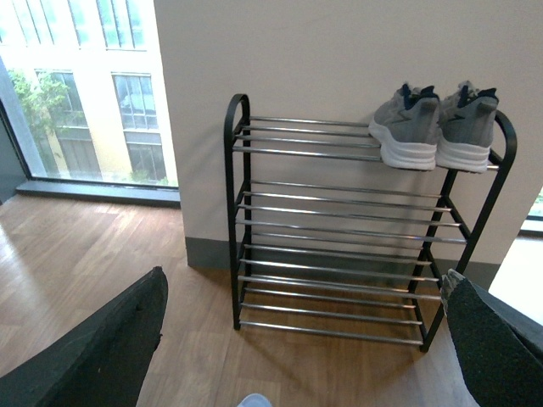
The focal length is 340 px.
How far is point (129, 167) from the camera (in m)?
1.419
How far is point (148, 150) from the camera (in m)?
1.364
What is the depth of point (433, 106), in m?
0.500
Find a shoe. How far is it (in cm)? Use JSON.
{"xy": [404, 123], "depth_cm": 52.9}
